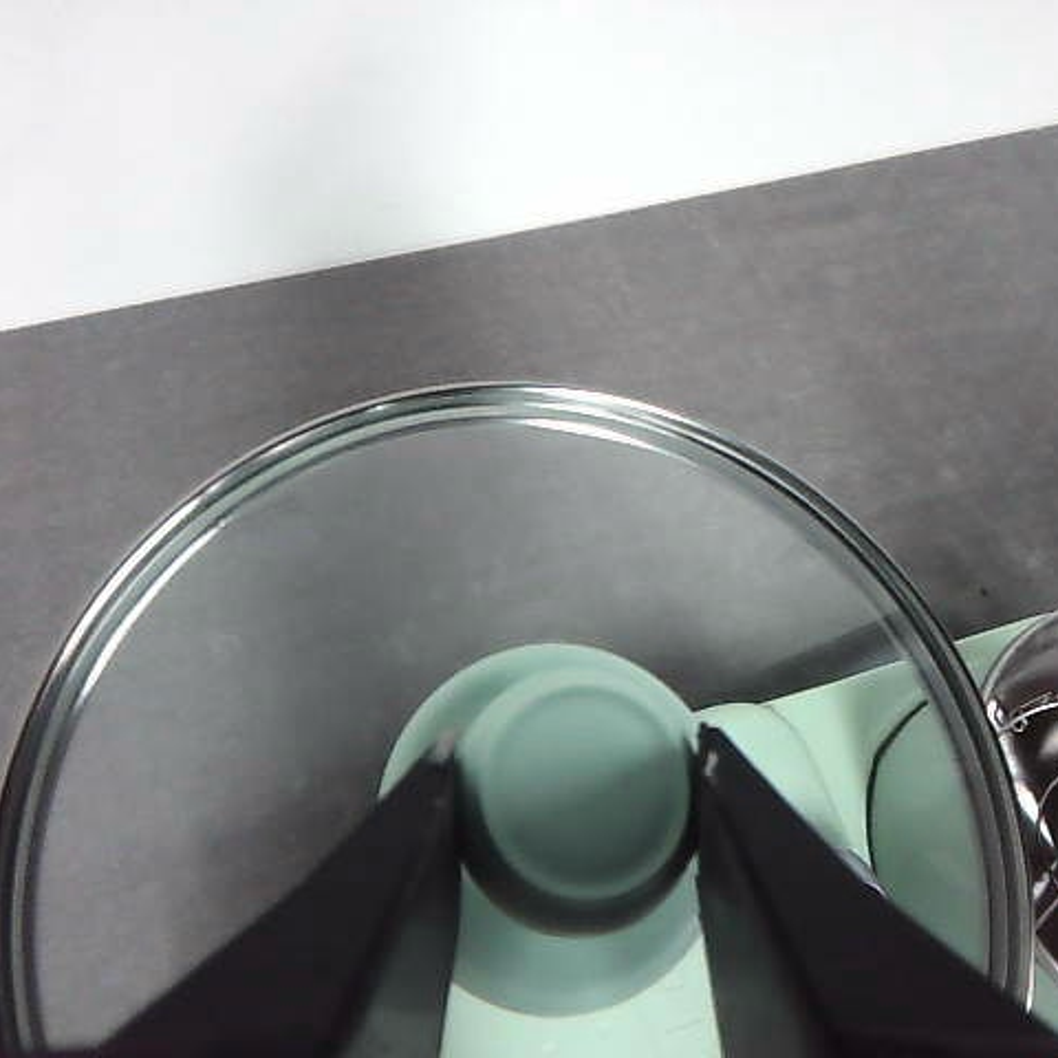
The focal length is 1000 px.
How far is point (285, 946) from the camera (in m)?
0.079
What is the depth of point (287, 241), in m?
0.538
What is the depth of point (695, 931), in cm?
12.8
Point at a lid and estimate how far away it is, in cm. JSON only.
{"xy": [419, 538], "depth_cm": 43.5}
